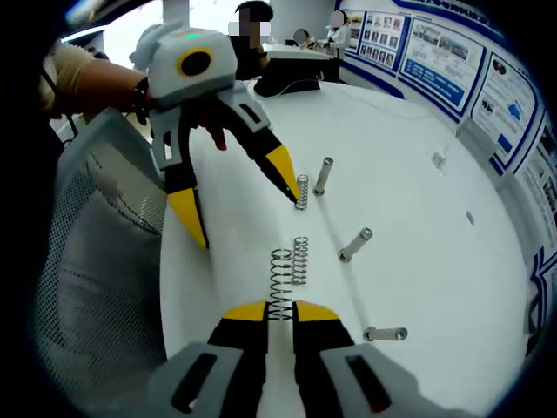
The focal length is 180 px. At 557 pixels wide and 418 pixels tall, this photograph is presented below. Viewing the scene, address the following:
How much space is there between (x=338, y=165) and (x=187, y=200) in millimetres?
243

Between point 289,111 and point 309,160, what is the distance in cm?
19.4

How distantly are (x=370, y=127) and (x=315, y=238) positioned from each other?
353mm

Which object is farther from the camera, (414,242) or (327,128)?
(327,128)

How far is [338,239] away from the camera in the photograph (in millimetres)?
212

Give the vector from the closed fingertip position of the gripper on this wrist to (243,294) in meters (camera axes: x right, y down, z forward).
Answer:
(-0.043, 0.019, 0.046)

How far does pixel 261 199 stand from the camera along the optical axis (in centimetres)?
23.7

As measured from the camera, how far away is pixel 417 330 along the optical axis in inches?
5.79

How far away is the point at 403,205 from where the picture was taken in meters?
0.253

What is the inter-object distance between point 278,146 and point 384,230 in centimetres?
18.1

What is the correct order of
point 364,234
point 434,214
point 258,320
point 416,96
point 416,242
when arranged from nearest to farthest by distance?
point 258,320 < point 364,234 < point 416,242 < point 434,214 < point 416,96

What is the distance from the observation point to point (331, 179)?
0.266 meters

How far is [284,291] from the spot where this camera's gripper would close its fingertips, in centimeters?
4.8

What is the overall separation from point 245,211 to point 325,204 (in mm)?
105

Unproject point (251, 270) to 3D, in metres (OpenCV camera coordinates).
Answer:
(-0.032, 0.058, 0.186)

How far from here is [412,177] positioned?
297mm

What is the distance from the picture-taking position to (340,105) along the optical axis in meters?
0.446

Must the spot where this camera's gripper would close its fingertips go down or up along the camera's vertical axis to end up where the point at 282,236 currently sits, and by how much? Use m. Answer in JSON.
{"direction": "up", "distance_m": 0.037}

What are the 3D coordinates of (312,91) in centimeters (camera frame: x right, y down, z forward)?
(10.2, -40.2, 49.6)

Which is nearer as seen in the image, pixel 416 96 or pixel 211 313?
pixel 211 313

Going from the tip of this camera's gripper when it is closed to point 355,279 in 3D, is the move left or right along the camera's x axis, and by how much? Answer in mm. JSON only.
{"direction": "right", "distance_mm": 79}

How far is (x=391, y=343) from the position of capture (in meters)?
0.142

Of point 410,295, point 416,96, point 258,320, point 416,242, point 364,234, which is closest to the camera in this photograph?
point 258,320

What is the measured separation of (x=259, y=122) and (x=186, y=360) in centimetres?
16.6

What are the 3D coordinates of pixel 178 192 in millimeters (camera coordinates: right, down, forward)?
(-76, -17, 120)

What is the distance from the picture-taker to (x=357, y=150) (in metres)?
0.319

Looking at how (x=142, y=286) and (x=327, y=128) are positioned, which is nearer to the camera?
(x=142, y=286)
